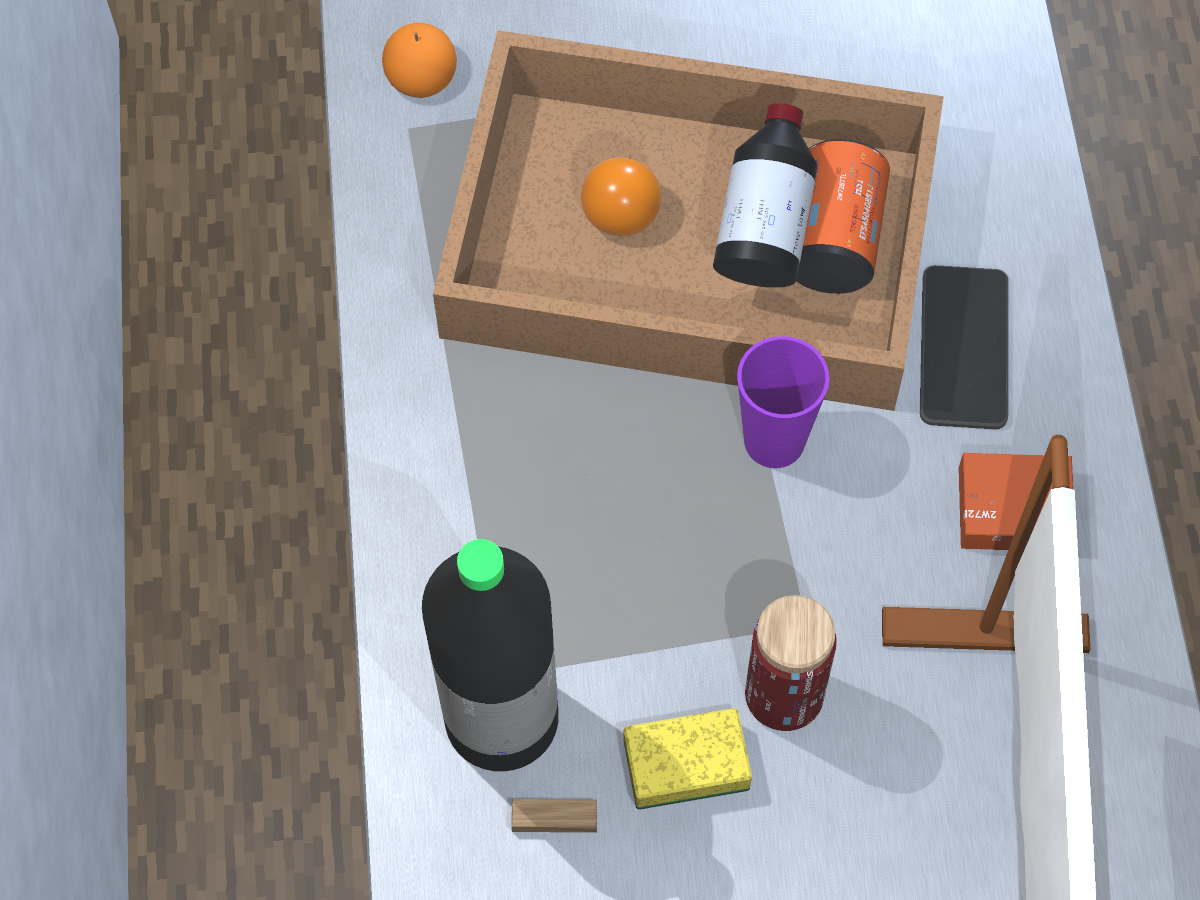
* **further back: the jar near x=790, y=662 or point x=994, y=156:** point x=994, y=156
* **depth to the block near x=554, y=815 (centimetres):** 176
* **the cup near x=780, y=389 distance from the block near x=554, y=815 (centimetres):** 39
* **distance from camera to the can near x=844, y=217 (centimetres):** 191
